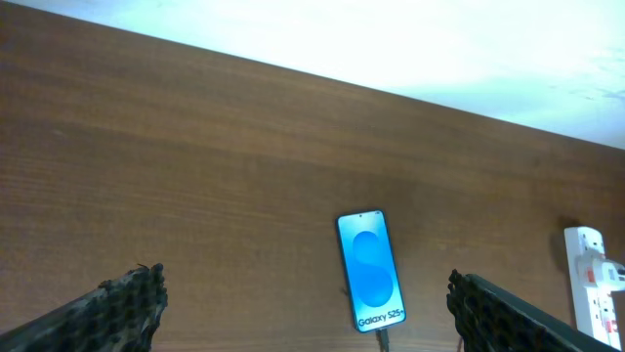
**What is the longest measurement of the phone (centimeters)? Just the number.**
16.0

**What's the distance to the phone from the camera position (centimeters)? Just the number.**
43.3

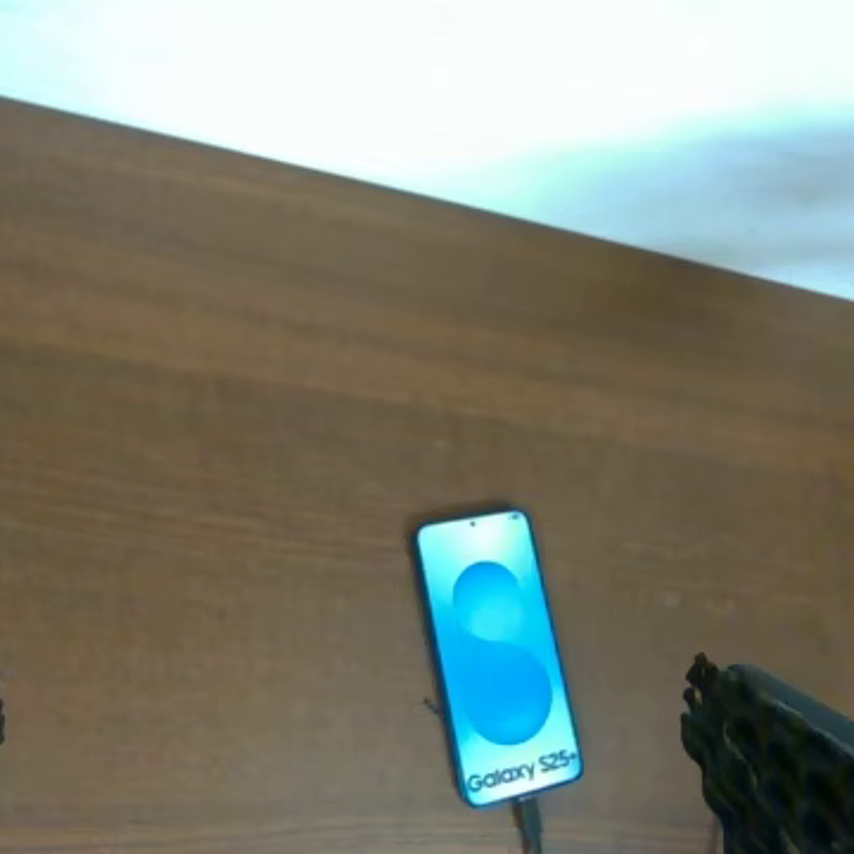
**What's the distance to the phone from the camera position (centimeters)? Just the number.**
43.2

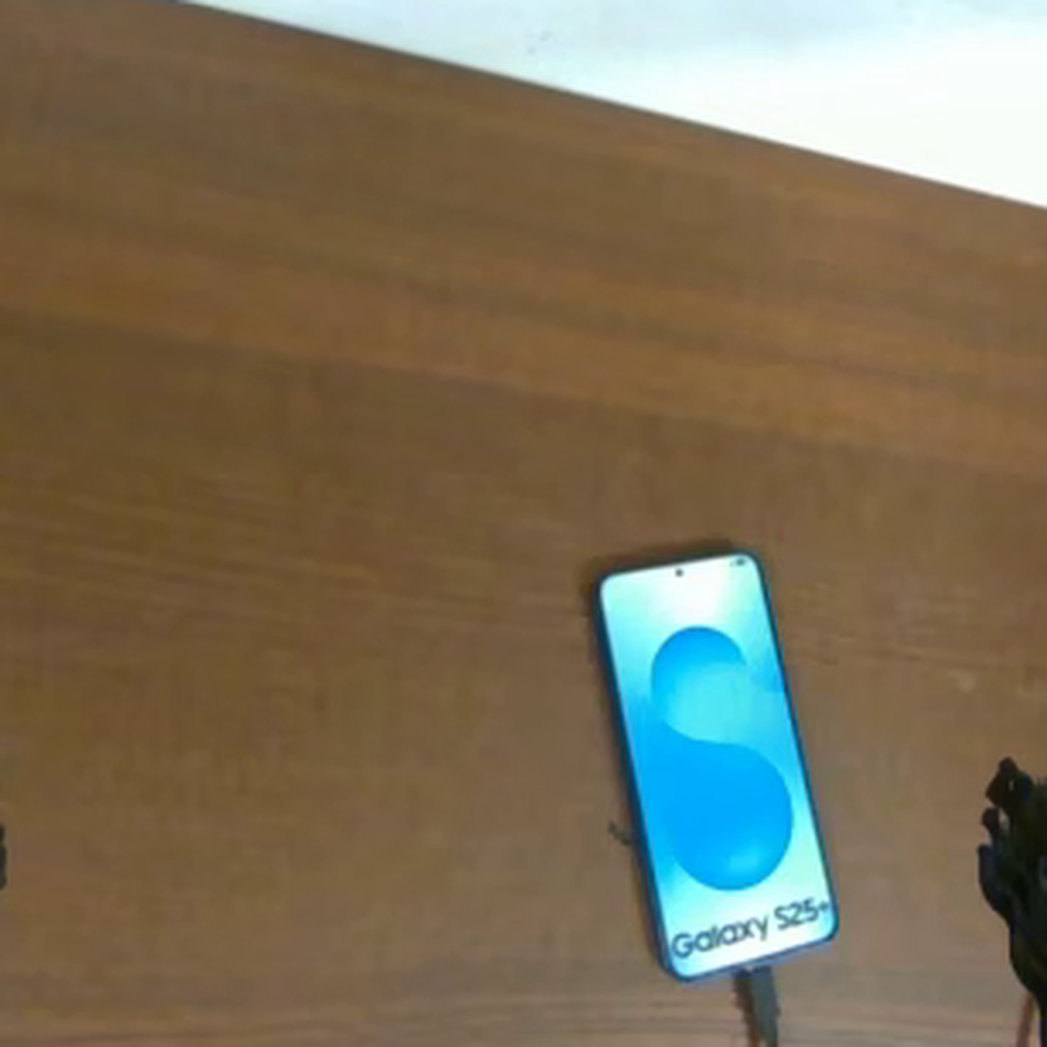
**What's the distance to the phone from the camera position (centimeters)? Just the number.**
43.2

